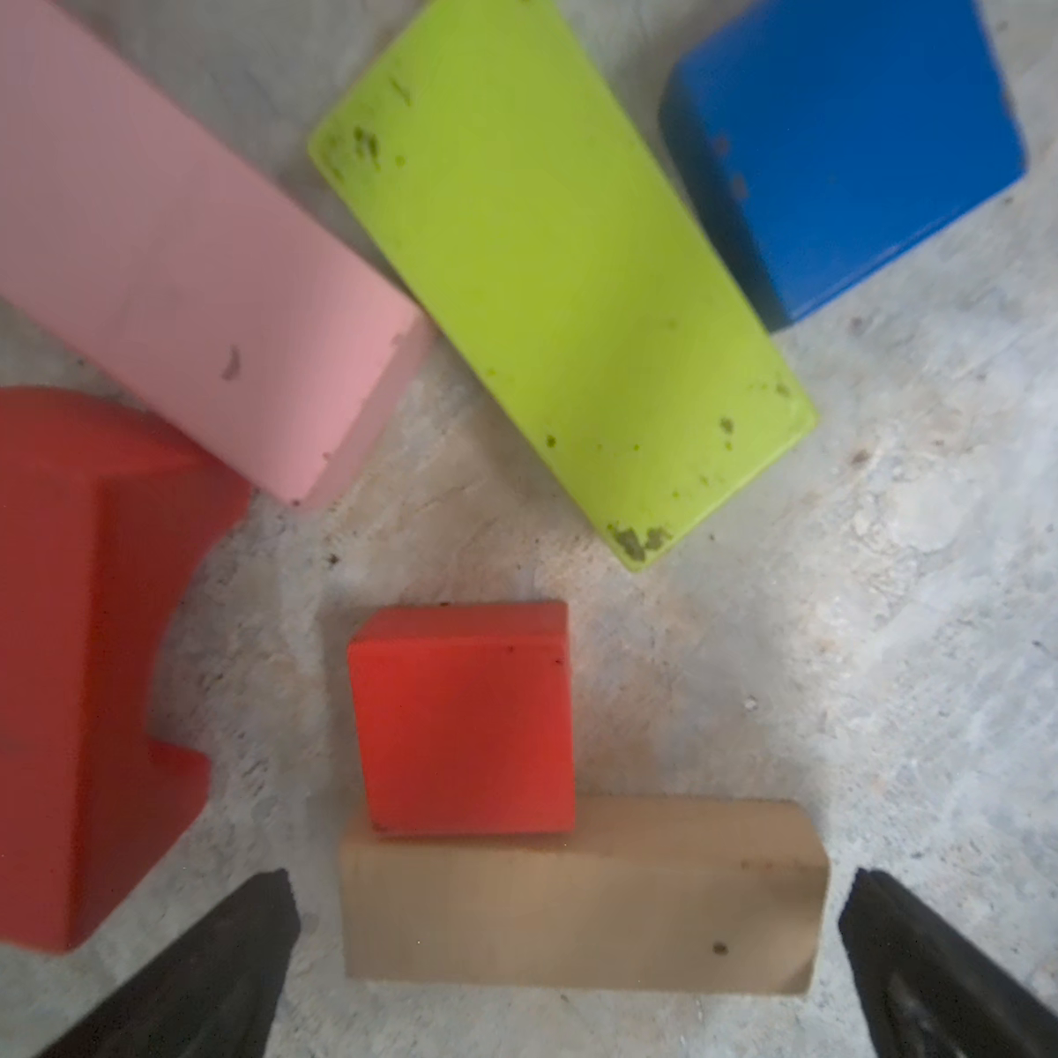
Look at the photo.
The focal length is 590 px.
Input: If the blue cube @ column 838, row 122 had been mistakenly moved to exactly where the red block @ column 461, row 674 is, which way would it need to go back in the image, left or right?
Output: Right
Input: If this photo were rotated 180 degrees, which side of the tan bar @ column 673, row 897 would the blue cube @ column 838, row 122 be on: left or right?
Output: Left
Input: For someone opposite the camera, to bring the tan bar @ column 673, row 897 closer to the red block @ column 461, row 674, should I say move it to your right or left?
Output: Right
